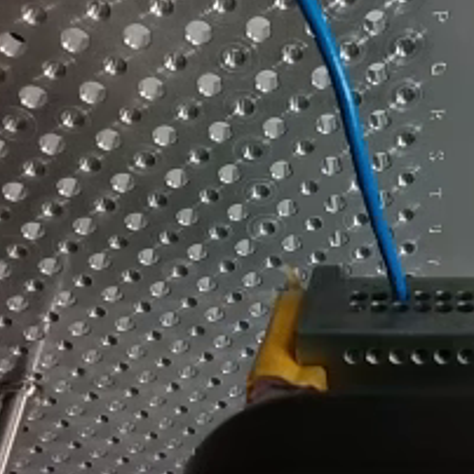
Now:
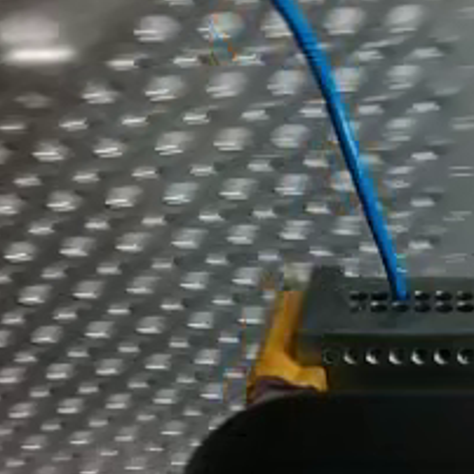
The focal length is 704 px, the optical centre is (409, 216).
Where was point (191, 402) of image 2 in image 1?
[142, 191]
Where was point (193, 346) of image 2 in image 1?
[138, 122]
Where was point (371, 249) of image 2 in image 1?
[341, 2]
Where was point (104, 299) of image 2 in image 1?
[26, 58]
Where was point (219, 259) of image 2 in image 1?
[159, 9]
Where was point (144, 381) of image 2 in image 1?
[86, 164]
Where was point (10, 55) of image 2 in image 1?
out of view
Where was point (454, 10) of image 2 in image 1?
out of view
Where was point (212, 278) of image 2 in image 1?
[152, 34]
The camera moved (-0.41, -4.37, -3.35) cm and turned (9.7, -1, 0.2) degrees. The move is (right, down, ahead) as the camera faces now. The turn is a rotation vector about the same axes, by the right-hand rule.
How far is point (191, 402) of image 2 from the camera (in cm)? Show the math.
Same point in image 1: (142, 191)
Lens distortion: small
Without the rotation = (142, 191) rotated by (-9.7, 1, -0.2) degrees = (154, 311)
Disparity in y = 311 - 402 = -91 px
Pixels from centre = 311 - 216 = 95 px
Depth = (focal length × move down - pixels from centre × move ahead) / disparity = (704 × (-4.37) - 95 × (-3.35)) / (-91) = (-3076.48 - (-318.25)) / (-91) = -2758.23 / (-91) = 30.3 cm
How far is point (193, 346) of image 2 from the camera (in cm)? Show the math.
Same point in image 1: (138, 122)
Lens distortion: small
Without the rotation = (138, 122) rotated by (-9.7, 1, -0.2) degrees = (154, 243)
Disparity in y = 243 - 346 = -103 px
Pixels from centre = 243 - 216 = 27 px
Depth = (focal length × move down - pixels from centre × move ahead) / disparity = (704 × (-4.37) - 27 × (-3.35)) / (-103) = (-3076.48 - (-90.45)) / (-103) = -2986.03 / (-103) = 29.0 cm
